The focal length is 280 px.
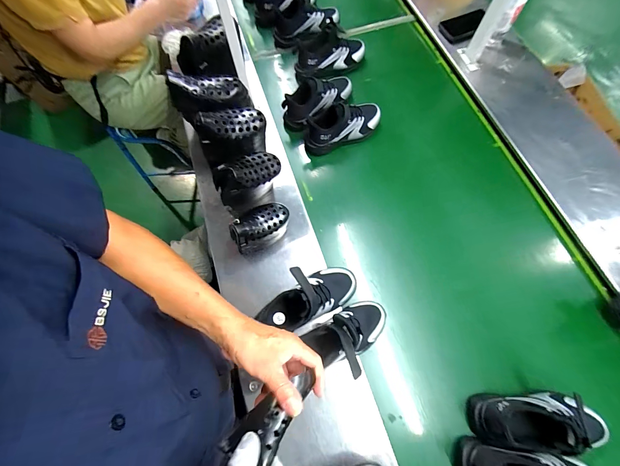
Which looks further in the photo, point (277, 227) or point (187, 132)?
point (187, 132)

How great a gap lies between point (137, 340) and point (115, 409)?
62 millimetres

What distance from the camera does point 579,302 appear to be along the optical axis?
60.6 centimetres

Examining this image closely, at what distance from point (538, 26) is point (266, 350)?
263.4 centimetres

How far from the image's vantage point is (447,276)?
70.5 cm

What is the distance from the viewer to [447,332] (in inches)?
24.81

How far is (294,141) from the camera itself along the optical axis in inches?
33.23

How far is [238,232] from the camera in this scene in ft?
1.731

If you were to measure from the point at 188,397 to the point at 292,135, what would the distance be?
67.9 cm

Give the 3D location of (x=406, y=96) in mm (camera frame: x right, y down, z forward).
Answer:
(276, -392, 793)

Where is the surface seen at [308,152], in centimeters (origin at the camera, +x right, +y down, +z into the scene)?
(-0.5, -22.2, 76.1)

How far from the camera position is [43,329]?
18.9 cm

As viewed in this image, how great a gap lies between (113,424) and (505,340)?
0.744 meters

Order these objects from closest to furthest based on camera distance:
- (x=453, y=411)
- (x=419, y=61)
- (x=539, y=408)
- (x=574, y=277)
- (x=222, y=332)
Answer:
(x=222, y=332) < (x=539, y=408) < (x=453, y=411) < (x=574, y=277) < (x=419, y=61)

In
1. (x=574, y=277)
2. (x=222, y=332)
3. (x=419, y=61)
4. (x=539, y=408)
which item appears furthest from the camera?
(x=419, y=61)

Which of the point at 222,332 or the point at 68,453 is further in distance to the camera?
the point at 222,332

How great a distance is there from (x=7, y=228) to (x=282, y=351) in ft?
0.923

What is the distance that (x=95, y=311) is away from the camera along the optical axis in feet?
0.745

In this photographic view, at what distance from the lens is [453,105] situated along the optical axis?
78.9cm

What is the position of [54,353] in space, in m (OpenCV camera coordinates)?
(-0.174, 0.082, 0.188)

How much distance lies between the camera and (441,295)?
68.1cm

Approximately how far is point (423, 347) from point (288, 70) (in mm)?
846

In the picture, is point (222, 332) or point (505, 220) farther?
point (505, 220)
